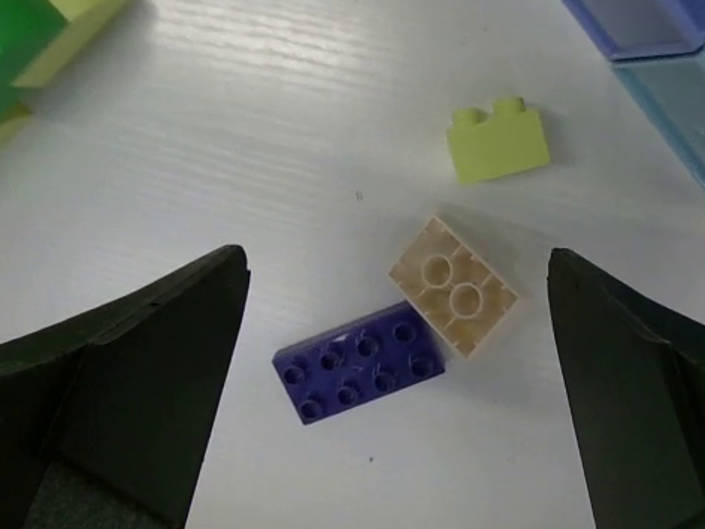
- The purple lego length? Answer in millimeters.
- Approximately 62 mm
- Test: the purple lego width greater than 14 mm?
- Yes
